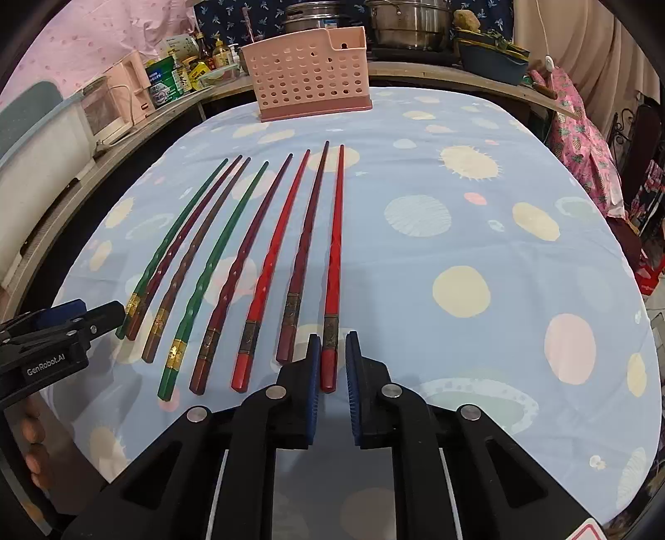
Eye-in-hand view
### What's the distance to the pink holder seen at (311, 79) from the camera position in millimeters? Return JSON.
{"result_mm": 301}

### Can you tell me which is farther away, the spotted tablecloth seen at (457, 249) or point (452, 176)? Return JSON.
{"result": "point (452, 176)"}

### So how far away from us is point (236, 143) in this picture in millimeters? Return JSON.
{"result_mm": 317}

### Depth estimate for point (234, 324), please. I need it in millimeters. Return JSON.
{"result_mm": 144}

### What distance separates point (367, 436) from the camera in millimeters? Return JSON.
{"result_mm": 64}

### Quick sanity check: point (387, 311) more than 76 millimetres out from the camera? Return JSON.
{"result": true}

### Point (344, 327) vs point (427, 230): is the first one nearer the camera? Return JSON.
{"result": true}

